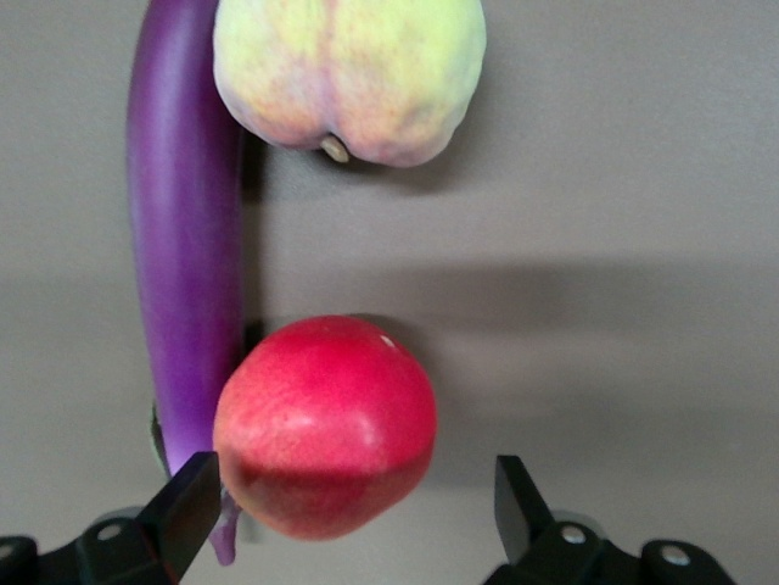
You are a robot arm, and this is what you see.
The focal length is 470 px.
How wide is the red apple-like fruit seen at (325, 419) where the fingers would close on it, in cm?
Answer:
7.8 centimeters
i need the depth for the red apple-like fruit seen at (325, 419)
Measure in cm.
Answer:
14.7 centimeters
Check which of the peach seen at (349, 73) and the eggplant seen at (184, 244) is farther from the camera.
Answer:
The eggplant
